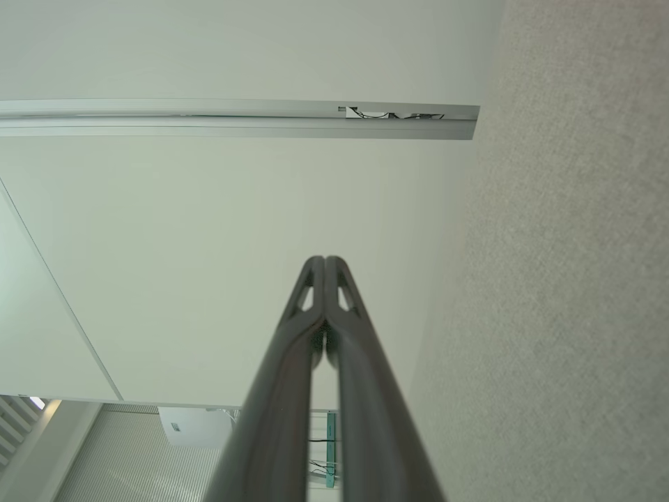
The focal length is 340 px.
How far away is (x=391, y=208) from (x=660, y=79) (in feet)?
1.977

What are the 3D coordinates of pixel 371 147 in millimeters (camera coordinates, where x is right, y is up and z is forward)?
(72, 203, 659)

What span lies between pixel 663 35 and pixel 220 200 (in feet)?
2.349

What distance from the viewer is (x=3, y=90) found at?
602 mm

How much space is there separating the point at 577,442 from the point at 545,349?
0.052 meters

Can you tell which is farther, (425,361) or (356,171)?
(356,171)

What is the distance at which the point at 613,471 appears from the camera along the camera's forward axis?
0.158 meters

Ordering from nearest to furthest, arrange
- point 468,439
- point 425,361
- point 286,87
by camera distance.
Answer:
point 468,439
point 425,361
point 286,87

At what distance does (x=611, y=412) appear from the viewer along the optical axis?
6.31 inches

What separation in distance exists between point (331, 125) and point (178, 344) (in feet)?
2.679

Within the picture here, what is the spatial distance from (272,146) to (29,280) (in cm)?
80.4

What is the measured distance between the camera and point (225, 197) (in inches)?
28.80

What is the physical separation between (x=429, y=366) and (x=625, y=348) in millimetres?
350

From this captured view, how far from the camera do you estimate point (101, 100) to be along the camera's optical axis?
2.017 feet

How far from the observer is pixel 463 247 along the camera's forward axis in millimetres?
361

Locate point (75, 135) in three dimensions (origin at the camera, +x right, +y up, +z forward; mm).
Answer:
(-519, 232, 656)

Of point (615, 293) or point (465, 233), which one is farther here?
point (465, 233)

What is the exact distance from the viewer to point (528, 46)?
242 mm

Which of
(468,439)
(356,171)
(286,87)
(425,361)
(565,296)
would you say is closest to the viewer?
(565,296)

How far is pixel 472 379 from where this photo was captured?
0.319 metres

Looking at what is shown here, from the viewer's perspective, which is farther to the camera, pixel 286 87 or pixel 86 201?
pixel 86 201

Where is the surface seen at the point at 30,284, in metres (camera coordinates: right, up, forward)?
(-0.840, -0.092, 0.902)

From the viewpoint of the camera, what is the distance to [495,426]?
272 millimetres
